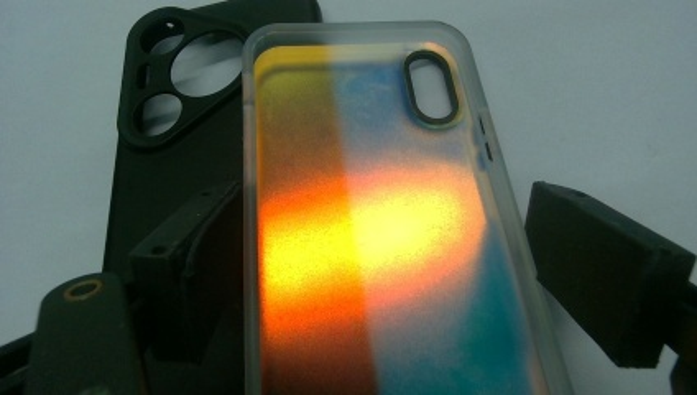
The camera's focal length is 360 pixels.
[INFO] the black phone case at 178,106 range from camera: 0.13 m
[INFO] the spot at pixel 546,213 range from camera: 0.08 m
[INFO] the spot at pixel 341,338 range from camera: 0.08 m
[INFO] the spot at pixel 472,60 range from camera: 0.10 m
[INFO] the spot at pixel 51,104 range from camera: 0.15 m
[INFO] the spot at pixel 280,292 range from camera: 0.08 m
